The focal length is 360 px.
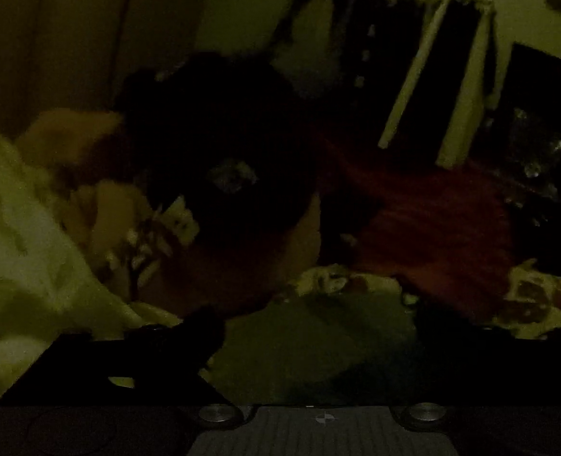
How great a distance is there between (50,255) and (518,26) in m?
2.137

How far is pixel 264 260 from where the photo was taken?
39.5 centimetres

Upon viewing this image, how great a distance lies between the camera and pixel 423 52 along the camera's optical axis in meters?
1.547

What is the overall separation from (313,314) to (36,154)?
1.731 ft

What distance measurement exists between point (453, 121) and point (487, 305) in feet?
4.868

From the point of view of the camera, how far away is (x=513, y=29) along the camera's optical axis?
138.6 centimetres

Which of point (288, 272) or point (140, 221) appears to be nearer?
point (140, 221)

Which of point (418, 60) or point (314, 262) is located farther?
point (418, 60)

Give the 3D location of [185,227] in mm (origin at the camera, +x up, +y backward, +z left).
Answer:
(1, -330, 90)

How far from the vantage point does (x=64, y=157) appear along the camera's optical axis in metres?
0.470

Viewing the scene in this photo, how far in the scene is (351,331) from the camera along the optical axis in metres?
0.251

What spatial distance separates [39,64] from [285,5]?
1.583 meters

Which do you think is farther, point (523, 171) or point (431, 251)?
point (523, 171)

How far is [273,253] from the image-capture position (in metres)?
0.406

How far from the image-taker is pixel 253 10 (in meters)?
2.081

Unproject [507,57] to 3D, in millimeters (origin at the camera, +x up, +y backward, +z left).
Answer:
(905, -1438, -1173)

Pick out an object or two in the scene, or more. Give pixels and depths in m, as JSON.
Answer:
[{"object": "green garment", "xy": [322, 342], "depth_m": 0.245}]

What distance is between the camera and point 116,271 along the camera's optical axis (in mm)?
289
